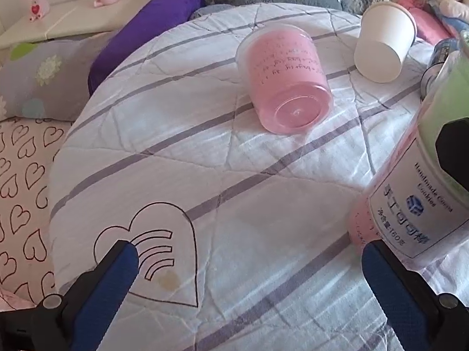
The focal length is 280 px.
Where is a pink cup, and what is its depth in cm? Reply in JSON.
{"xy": [286, 79], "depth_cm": 17.4}
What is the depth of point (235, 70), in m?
0.254
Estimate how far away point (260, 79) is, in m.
0.186
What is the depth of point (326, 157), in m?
0.198
